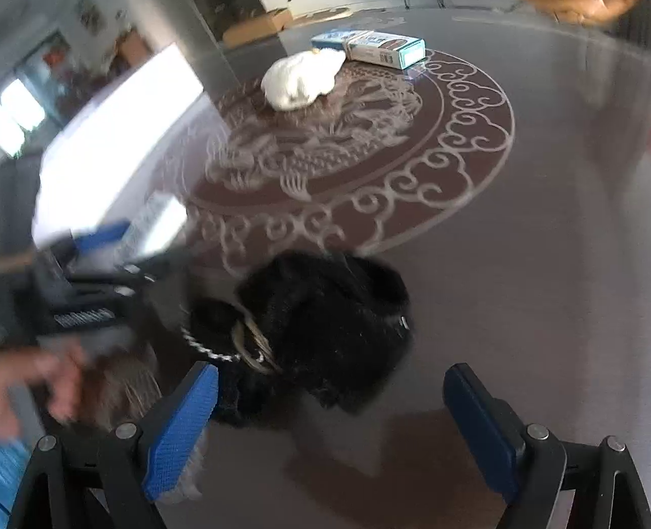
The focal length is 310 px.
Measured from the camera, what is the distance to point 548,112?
0.581ft

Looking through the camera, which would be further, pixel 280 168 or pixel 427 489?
pixel 280 168

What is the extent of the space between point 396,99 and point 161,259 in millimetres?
219

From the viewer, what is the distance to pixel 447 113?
20.5cm

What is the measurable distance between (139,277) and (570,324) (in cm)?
23.2

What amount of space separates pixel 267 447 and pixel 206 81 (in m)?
0.55

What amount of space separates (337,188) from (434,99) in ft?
0.40

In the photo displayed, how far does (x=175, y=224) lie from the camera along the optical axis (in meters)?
0.23

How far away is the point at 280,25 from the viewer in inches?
87.06

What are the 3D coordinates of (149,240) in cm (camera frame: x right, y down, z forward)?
(-13.6, -2.0, 21.3)

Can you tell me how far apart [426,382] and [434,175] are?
120 millimetres

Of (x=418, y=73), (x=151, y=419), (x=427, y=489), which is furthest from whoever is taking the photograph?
(x=418, y=73)

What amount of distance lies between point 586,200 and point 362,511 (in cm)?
20.1

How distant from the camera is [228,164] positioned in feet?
0.84

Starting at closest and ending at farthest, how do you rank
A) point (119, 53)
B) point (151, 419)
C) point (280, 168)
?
point (151, 419), point (280, 168), point (119, 53)

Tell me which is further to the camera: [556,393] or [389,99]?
[389,99]

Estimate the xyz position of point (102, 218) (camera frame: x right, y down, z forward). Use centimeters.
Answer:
(-27.7, -6.1, 31.4)

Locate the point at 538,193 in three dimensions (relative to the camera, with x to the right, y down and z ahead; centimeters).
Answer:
(12.3, -4.3, 14.7)

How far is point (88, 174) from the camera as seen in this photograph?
11.96 inches

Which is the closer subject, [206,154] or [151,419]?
[151,419]

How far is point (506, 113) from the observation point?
0.19m

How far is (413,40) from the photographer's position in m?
0.25

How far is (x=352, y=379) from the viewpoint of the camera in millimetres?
117
